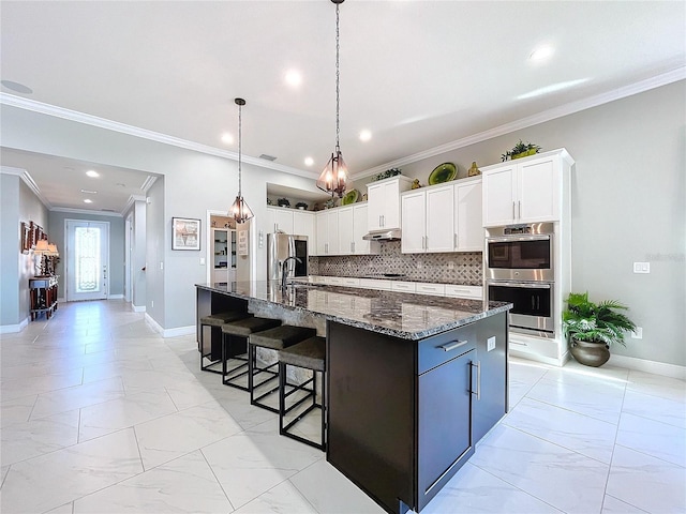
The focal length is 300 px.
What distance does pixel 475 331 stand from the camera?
1.65 m

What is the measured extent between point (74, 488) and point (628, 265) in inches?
189

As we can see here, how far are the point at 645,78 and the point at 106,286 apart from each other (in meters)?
12.4

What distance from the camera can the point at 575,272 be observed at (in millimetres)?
3492

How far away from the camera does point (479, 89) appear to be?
3230mm

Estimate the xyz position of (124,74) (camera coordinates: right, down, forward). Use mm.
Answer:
(-2142, -1795, 2924)

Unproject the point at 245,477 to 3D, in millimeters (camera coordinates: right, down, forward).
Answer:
(-513, 1165, 1574)

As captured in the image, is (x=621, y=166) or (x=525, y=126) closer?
(x=621, y=166)

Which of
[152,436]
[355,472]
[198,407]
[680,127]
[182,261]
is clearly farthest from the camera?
[182,261]

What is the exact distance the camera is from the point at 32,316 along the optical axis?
5.79 m

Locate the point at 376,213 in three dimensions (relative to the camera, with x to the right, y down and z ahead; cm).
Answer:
(61, -79, 539)

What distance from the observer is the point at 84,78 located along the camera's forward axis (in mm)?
2988

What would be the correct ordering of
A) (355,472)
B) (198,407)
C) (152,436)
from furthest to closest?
(198,407), (152,436), (355,472)

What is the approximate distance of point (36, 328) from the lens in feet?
16.9

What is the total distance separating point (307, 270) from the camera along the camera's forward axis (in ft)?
22.6

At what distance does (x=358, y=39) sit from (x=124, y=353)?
432 centimetres

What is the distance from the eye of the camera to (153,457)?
1731mm

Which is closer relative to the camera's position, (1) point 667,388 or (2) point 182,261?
(1) point 667,388

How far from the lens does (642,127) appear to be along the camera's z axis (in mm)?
3100

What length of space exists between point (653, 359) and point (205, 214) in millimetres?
5965

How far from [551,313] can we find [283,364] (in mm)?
2952

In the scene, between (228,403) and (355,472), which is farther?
(228,403)

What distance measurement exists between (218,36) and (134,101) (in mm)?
1682
